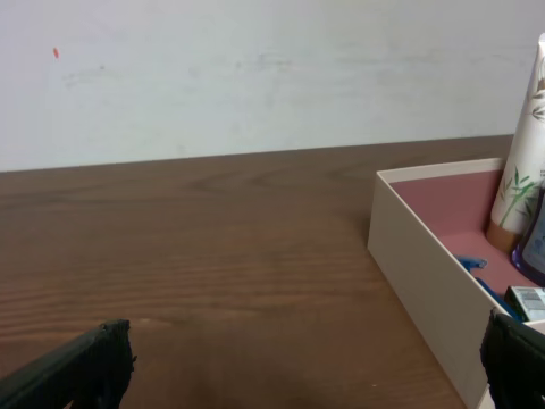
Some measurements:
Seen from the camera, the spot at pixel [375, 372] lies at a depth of 26.7 centimetres.
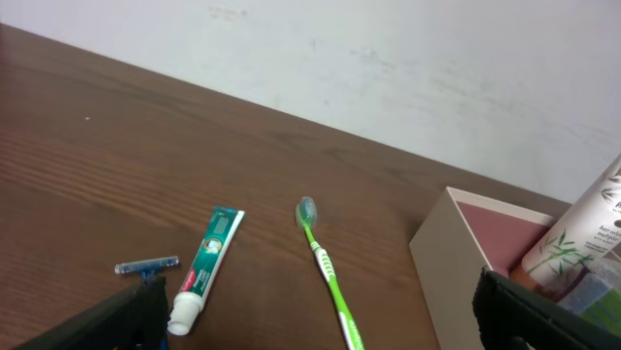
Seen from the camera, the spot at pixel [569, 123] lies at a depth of 58.2 centimetres.
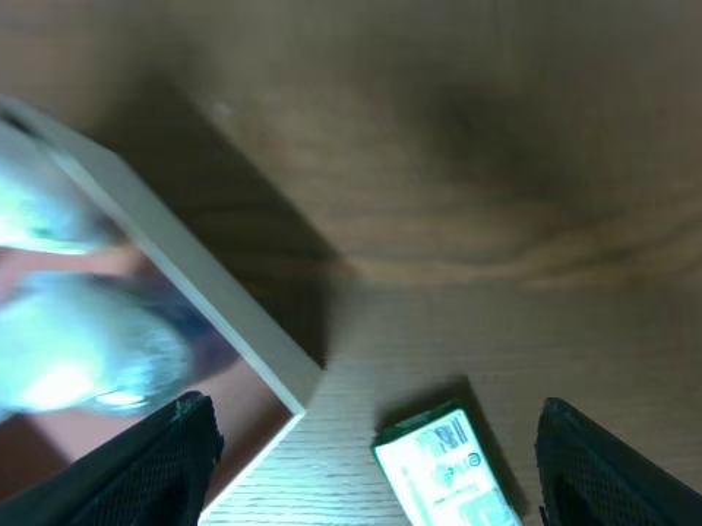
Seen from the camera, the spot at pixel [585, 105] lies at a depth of 28.9 centimetres.
